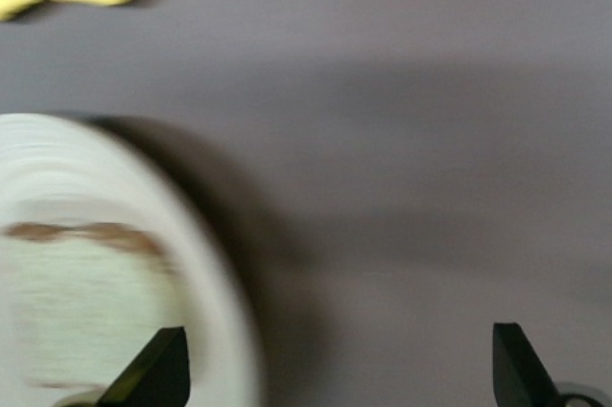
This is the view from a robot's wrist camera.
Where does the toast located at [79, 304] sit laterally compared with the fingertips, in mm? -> 196 left
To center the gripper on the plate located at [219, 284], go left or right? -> left
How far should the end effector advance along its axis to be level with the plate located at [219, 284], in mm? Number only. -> 135
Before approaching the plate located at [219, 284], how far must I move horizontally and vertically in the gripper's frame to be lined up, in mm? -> 78 left; 37 down
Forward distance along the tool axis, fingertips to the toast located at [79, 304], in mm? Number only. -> 193
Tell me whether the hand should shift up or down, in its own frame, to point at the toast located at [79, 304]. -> down
